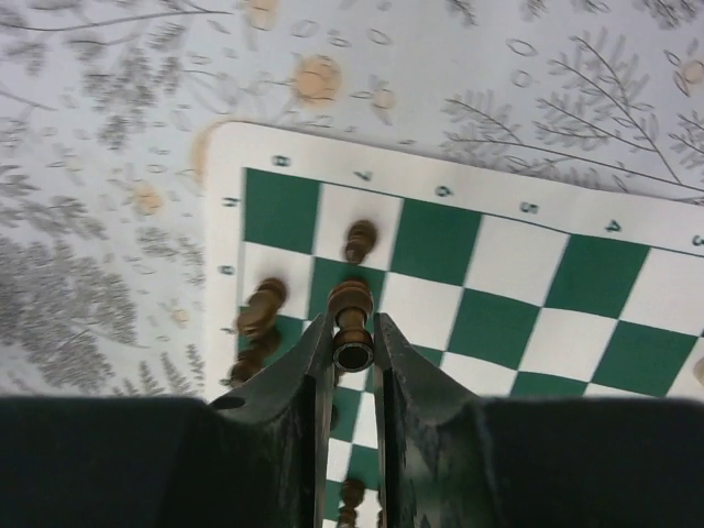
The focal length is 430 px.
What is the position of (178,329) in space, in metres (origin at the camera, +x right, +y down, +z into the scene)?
(-0.101, 0.035, 0.245)

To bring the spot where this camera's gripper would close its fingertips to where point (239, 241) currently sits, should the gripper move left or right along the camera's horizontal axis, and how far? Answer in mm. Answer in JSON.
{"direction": "left", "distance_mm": 57}

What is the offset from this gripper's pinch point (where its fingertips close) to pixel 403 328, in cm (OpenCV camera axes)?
(2.6, 1.1, 7.1)

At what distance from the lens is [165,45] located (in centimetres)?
18.6

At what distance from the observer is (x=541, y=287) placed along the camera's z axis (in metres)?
0.200

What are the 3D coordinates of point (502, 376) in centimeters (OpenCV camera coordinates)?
(7.5, 5.6, 22.1)

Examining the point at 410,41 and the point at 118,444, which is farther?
the point at 410,41

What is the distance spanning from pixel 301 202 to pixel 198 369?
124 mm

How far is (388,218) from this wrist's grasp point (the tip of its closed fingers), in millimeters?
68

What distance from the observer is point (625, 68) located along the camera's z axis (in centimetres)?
16.3

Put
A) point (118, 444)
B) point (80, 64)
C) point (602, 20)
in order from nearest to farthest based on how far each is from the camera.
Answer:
point (118, 444) < point (602, 20) < point (80, 64)

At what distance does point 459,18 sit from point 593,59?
0.054 metres

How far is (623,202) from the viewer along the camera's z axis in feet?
0.590

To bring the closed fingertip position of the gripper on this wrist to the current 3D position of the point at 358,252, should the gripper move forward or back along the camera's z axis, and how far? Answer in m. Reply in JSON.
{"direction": "forward", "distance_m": 0.031}

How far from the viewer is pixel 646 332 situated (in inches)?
7.92

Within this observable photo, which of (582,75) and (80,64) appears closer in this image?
(582,75)

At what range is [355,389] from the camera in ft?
0.787

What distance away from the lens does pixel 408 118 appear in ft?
0.598

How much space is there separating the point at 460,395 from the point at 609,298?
0.155 metres

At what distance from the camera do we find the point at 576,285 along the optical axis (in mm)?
197

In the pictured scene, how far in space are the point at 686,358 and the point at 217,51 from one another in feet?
0.844

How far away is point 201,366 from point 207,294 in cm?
5.0

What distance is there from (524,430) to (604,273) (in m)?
0.190

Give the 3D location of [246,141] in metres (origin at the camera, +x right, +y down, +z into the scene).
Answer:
(-0.050, -0.058, 0.195)

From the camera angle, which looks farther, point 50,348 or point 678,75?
point 50,348

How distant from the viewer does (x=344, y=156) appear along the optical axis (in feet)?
0.627

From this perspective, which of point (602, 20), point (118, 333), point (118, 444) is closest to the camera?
point (118, 444)
